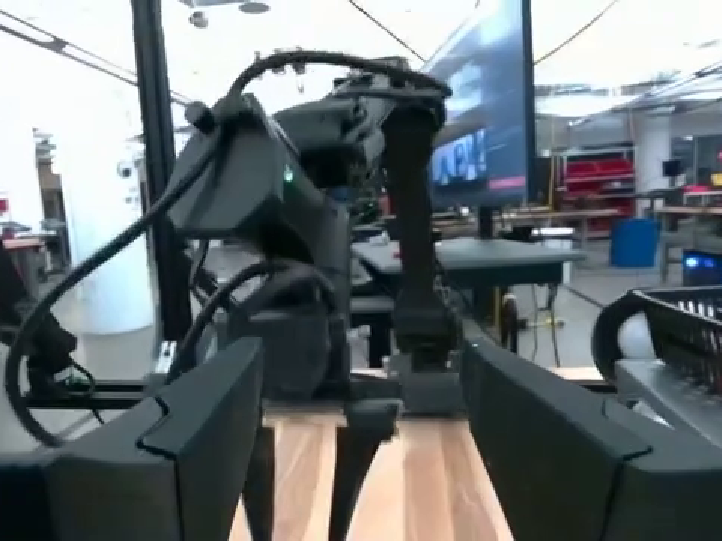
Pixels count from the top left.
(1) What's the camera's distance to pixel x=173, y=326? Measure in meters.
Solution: About 0.68 m.
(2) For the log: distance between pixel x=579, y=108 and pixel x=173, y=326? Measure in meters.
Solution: About 5.54 m.
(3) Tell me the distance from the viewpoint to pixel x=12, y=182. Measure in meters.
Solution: About 4.44 m.
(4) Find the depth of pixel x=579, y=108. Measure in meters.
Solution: About 5.29 m.
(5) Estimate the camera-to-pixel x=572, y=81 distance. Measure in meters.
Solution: About 5.19 m.
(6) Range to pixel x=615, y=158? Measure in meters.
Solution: About 5.43 m.
